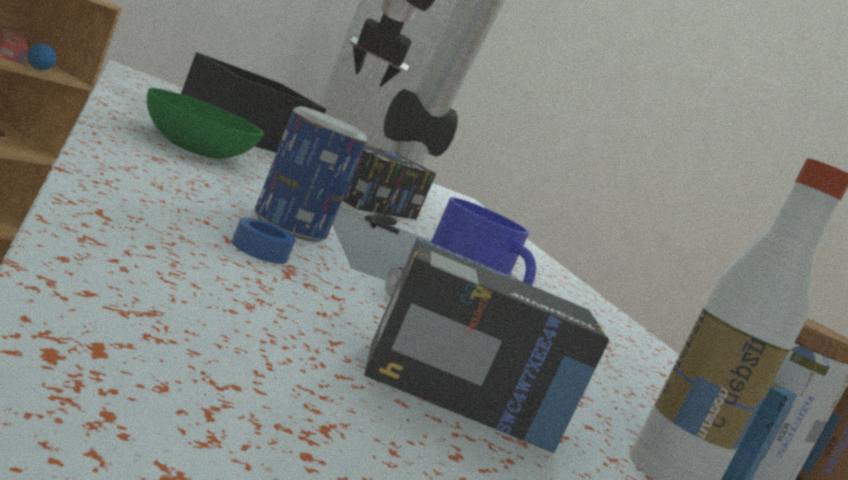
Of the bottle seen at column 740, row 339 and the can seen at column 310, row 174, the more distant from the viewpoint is the can.
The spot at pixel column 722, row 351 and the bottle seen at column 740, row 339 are 1.4 cm apart.
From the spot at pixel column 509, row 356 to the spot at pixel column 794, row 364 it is 23.1 cm.
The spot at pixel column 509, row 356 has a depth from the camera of 51.4 cm.
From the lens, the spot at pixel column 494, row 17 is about 129.5 cm away.
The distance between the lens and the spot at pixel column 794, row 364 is 60.1 cm.
